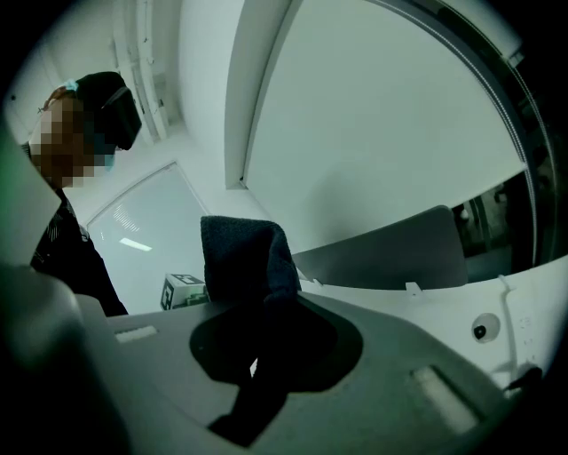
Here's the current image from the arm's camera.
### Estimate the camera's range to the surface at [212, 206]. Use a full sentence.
The image puts the surface at [212, 206] at a depth of 1039 mm.

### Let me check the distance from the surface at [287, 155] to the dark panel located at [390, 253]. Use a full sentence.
The surface at [287, 155] and the dark panel located at [390, 253] are 562 mm apart.

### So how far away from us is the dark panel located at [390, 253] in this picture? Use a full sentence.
The distance from the camera to the dark panel located at [390, 253] is 289 mm.

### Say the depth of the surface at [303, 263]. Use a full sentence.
The depth of the surface at [303, 263] is 754 mm.

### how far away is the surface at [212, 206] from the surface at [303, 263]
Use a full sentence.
The direct distance between the surface at [303, 263] and the surface at [212, 206] works out to 852 mm.

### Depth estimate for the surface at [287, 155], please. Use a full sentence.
The surface at [287, 155] is at a depth of 590 mm.

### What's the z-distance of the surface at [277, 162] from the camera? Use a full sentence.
The distance from the camera to the surface at [277, 162] is 669 mm.

